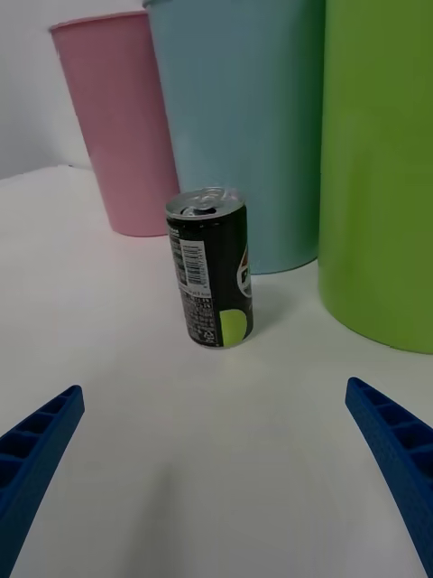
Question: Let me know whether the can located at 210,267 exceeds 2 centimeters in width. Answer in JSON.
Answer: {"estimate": true}

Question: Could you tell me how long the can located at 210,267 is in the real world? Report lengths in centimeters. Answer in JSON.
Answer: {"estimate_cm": 11}

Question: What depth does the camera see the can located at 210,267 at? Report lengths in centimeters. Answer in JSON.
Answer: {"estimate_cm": 22}

